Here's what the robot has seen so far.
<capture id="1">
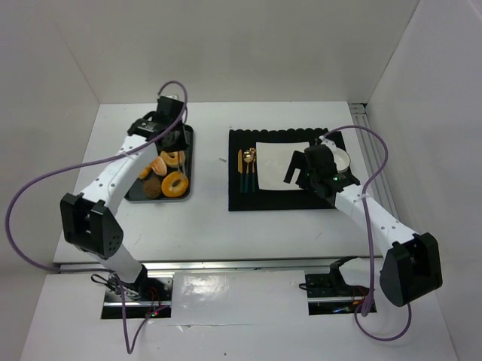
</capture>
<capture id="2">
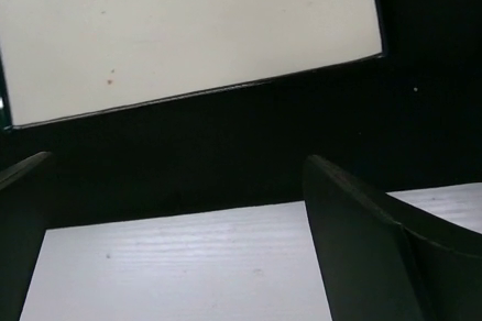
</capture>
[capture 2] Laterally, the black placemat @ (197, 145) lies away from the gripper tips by 0.7 centimetres to the right.
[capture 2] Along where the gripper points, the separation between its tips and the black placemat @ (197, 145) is 6.2 centimetres.
